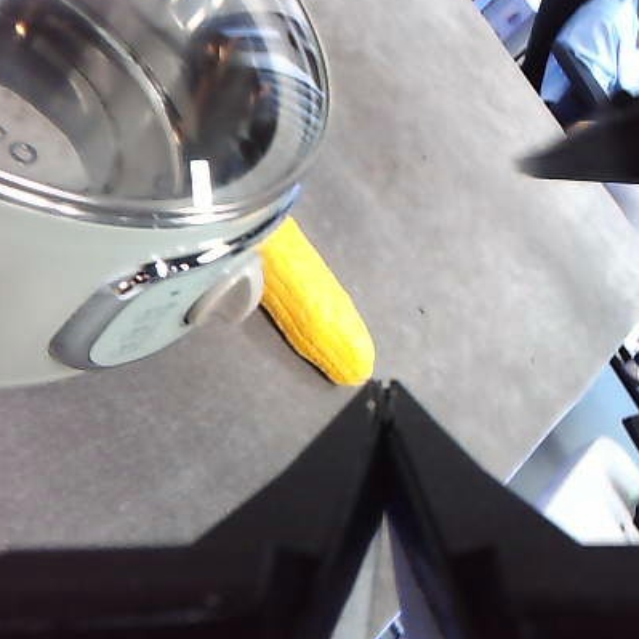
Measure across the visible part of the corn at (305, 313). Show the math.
Physical span ~ 4.5 cm
Edges: (282, 330), (342, 288)
Apparent span = sqrt((342 - 282)**2 + (330 - 288)**2) = 73 px
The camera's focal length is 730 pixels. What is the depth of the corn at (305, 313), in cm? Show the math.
Depth = focal length * physical span / apparent span = 730 * 4.5 / 73 = 45.0 cm
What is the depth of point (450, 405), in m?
0.492
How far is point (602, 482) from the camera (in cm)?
57.0
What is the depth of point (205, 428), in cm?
35.6
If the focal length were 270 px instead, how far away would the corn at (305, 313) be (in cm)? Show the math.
Depth = focal length * physical span / apparent span = 270 * 4.5 / 73 = 16.6 cm
